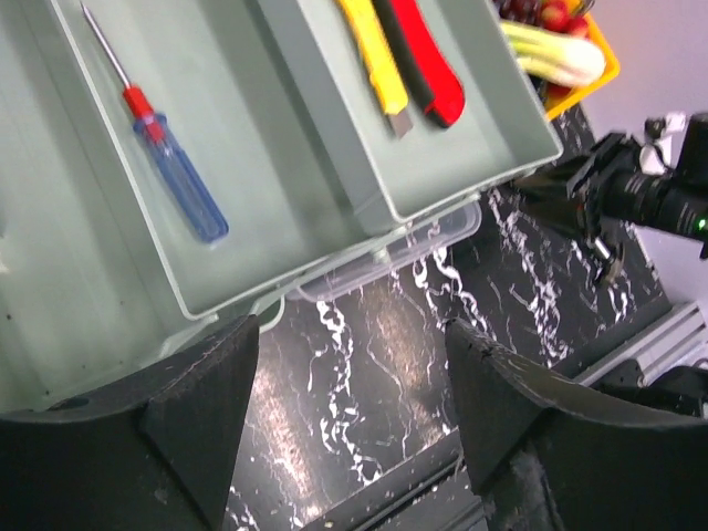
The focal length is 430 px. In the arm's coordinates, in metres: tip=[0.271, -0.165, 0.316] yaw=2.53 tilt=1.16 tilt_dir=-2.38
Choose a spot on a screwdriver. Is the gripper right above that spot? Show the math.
Screwdriver: at (173, 163)
Spot straight below the gripper: (225, 359)
Offset right in the image ≈ -0.065 m
Offset up in the image ≈ 0.126 m
Image right, in the arm's axes = (cos(yaw), sin(yaw)) = (cos(2.53), sin(2.53)) = (-0.819, 0.574)
Image up, in the arm's axes = (-sin(yaw), cos(yaw)) = (-0.574, -0.819)
Move = offset right × image right + offset up × image up = -0.065 × (-0.819, 0.574) + 0.126 × (-0.574, -0.819) = (-0.019, -0.141) m
Goal = tip + move = (0.271, -0.165) + (-0.019, -0.141) = (0.252, -0.306) m
Length of the move = √((-0.019)² + (-0.141)²) = 0.142 m
Lined up (within 0.02 m)? 0.142 ≥ 0.02, so no
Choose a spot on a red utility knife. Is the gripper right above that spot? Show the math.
Red utility knife: at (436, 89)
Spot straight below the gripper: (225, 359)
Offset right in the image ≈ 0.104 m
Offset up in the image ≈ 0.189 m
Image right, in the arm's axes = (cos(yaw), sin(yaw)) = (cos(2.53), sin(2.53)) = (-0.819, 0.574)
Image up, in the arm's axes = (-sin(yaw), cos(yaw)) = (-0.574, -0.819)
Move = offset right × image right + offset up × image up = 0.104 × (-0.819, 0.574) + 0.189 × (-0.574, -0.819) = (-0.194, -0.095) m
Goal = tip + move = (0.271, -0.165) + (-0.194, -0.095) = (0.077, -0.260) m
Length of the move = √((-0.194)² + (-0.095)²) = 0.216 m
Lined up (within 0.02 m)? 0.216 ≥ 0.02, so no
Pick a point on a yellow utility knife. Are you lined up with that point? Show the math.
Yellow utility knife: at (384, 77)
Spot straight below the gripper: (225, 359)
Offset right in the image ≈ 0.066 m
Offset up in the image ≈ 0.192 m
Image right, in the arm's axes = (cos(yaw), sin(yaw)) = (cos(2.53), sin(2.53)) = (-0.819, 0.574)
Image up, in the arm's axes = (-sin(yaw), cos(yaw)) = (-0.574, -0.819)
Move = offset right × image right + offset up × image up = 0.066 × (-0.819, 0.574) + 0.192 × (-0.574, -0.819) = (-0.164, -0.119) m
Goal = tip + move = (0.271, -0.165) + (-0.164, -0.119) = (0.107, -0.284) m
Length of the move = √((-0.164)² + (-0.119)²) = 0.203 m
Lined up (within 0.02 m)? 0.203 ≥ 0.02, so no
